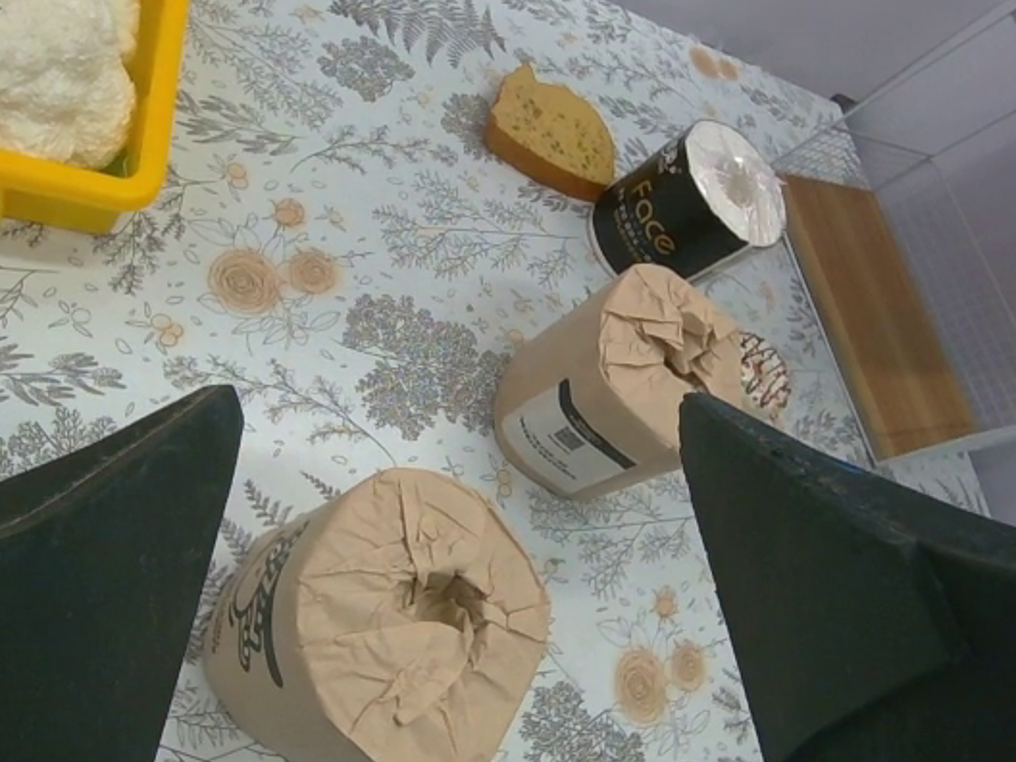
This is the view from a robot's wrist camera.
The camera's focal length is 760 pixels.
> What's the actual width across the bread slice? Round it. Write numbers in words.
eleven centimetres
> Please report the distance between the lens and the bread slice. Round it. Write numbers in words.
fifty-six centimetres
